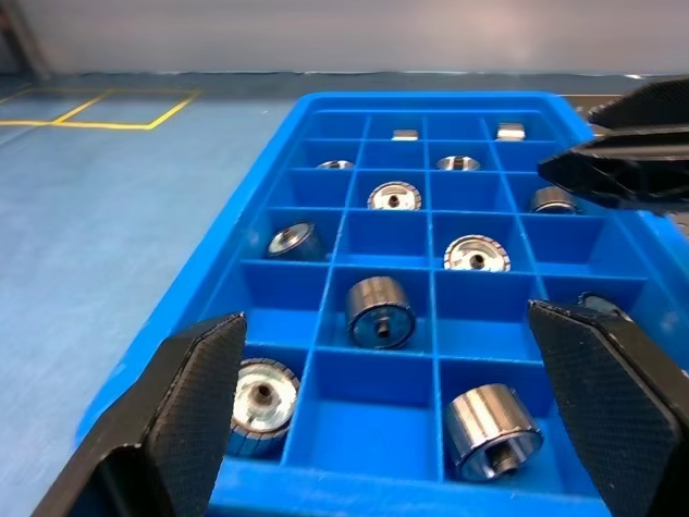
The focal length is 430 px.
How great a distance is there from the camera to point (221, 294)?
21.9 cm

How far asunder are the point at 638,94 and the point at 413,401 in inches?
6.86

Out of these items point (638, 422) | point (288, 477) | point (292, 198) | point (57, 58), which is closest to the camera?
point (638, 422)

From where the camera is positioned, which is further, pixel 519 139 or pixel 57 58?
pixel 57 58

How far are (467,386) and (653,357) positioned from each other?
127 millimetres

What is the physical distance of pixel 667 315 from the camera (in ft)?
0.633

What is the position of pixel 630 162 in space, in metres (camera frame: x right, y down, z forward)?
(0.101, -0.034, 0.150)

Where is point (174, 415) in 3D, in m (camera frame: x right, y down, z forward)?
(-0.026, 0.024, 0.065)

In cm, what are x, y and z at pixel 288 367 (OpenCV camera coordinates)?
(-2.6, 5.1, 20.0)

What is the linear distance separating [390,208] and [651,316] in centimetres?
16.0

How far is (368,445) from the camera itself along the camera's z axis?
0.192 meters

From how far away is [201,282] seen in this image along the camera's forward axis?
0.200 metres

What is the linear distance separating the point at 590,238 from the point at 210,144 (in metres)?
0.439

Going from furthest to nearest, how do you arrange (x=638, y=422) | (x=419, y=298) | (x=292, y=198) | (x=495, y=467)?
(x=292, y=198) → (x=419, y=298) → (x=495, y=467) → (x=638, y=422)

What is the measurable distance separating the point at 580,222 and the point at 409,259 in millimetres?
106

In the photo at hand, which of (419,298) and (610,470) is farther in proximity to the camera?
(419,298)

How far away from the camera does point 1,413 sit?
23.9cm

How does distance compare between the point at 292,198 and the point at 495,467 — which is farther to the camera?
the point at 292,198

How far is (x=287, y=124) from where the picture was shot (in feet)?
1.170

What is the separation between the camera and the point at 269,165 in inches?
11.56

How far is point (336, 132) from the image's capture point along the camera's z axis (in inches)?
16.98

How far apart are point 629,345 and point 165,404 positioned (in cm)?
7.6

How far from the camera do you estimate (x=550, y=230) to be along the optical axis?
26.2 cm
